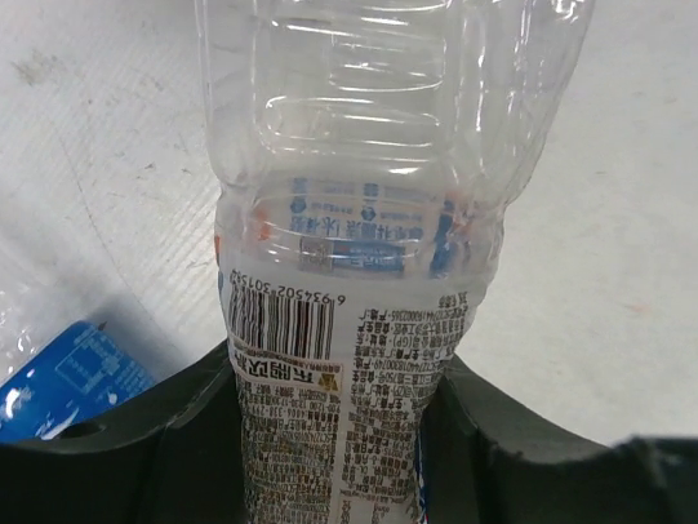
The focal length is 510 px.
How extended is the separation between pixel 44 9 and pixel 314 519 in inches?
9.86

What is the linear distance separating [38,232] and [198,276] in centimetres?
8.1

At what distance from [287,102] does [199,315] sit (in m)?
0.116

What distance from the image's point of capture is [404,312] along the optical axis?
0.104 meters

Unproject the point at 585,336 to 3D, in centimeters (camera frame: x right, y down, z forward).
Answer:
(13.2, 4.1, 27.9)

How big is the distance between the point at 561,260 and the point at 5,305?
29.1cm

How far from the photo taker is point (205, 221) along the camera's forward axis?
25.7cm

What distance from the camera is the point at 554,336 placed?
0.911 ft

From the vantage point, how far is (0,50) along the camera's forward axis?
0.782ft

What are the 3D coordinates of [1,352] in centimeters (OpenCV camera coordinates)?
(-18.1, 4.7, 26.3)

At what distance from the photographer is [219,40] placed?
23.8cm

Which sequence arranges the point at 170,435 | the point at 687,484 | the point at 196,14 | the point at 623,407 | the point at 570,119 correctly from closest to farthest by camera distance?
the point at 687,484, the point at 170,435, the point at 196,14, the point at 570,119, the point at 623,407

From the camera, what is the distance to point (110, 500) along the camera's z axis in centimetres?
5.3

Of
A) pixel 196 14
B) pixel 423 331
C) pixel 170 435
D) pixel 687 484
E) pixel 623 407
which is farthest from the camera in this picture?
pixel 623 407

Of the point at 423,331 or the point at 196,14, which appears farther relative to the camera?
the point at 196,14

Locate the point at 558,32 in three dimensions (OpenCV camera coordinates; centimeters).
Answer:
(10.2, -11.1, 24.7)

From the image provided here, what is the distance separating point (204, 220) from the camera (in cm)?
25.7

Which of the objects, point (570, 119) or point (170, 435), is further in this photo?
point (570, 119)

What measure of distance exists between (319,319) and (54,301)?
21.4cm

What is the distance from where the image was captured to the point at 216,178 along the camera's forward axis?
0.253 metres

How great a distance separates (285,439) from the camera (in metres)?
0.107

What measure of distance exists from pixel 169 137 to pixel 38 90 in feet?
0.208

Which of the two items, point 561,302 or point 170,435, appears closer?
point 170,435
